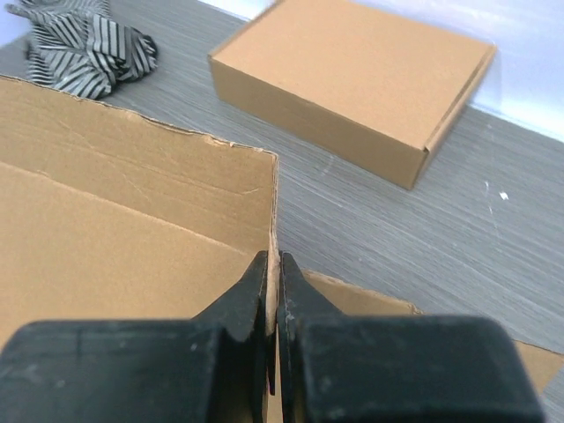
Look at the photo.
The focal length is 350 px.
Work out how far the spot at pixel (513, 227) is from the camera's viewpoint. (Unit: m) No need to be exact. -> Roughly 0.32 m.
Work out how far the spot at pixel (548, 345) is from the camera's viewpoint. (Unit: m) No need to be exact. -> Roughly 0.27 m.
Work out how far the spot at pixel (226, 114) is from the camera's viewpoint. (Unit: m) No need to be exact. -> Roughly 0.42 m.
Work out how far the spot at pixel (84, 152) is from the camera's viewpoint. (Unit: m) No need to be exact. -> Roughly 0.16 m.
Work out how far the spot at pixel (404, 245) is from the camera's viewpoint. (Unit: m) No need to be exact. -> Roughly 0.32 m.
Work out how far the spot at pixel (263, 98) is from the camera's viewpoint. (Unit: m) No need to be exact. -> Roughly 0.38 m.
